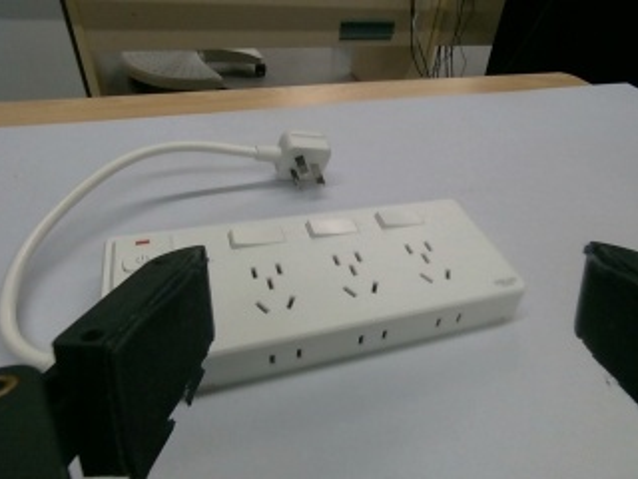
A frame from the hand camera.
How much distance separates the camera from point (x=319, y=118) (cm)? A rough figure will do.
around 41 cm
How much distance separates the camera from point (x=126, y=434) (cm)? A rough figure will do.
around 7 cm
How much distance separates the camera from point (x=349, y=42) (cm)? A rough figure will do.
around 151 cm
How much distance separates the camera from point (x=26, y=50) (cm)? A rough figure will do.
around 117 cm
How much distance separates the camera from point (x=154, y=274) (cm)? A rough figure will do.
around 8 cm
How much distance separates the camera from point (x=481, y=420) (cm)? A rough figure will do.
around 20 cm
